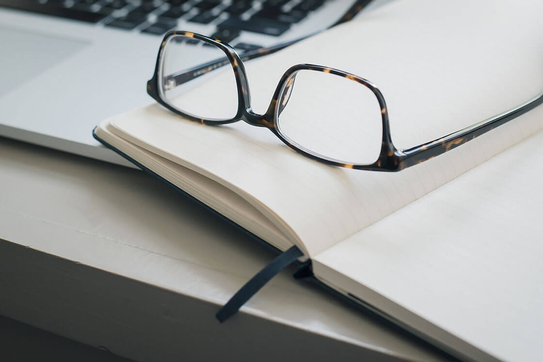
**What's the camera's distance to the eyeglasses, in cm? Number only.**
34.8

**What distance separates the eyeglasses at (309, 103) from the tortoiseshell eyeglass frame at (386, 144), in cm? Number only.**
5.0

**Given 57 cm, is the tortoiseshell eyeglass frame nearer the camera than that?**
Yes.

